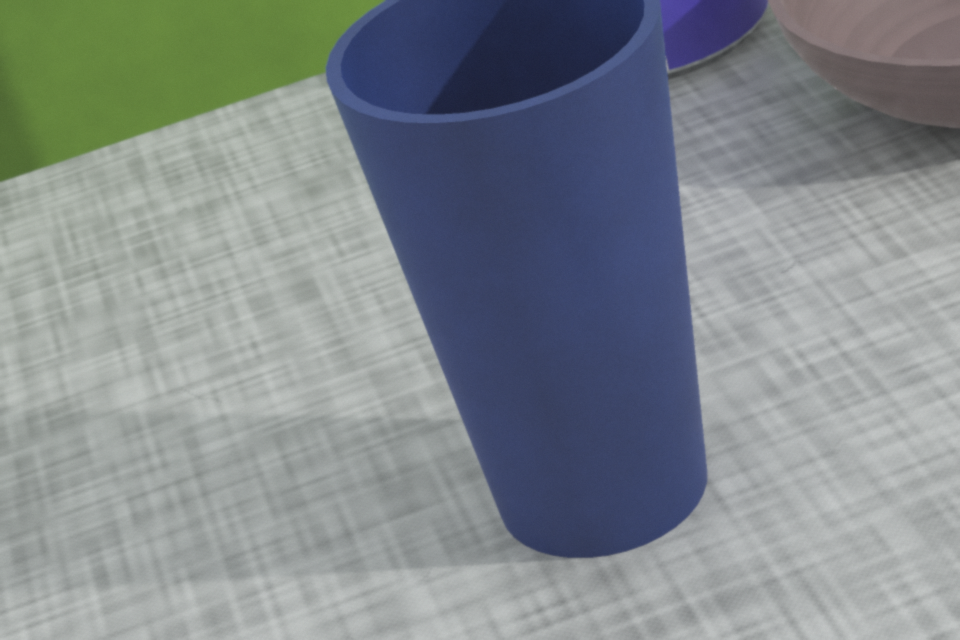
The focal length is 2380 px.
### Which is farther away in this picture, the spot at pixel <444, 226> or the spot at pixel <355, 170>?
The spot at pixel <355, 170> is the more distant one.

### What's the camera's distance to the cup located at <541, 249>?
Looks like 449 mm.

### Please give distance of the spot at pixel <643, 430> from the spot at pixel <355, 170>.
Best guess: 202 mm.

### Determine the additional camera distance of the spot at pixel <245, 292> over the spot at pixel <562, 39>.
Estimated 133 mm.

### The spot at pixel <822, 127> and the spot at pixel <643, 430>: which of them is farther from the lens?
The spot at pixel <822, 127> sits farther back.

